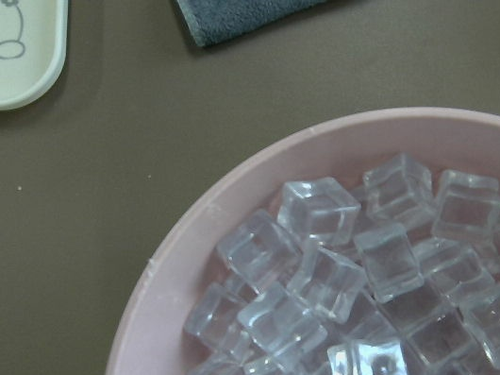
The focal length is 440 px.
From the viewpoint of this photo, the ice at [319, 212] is 0.165 m away.
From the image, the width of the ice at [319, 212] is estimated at 0.030 m.
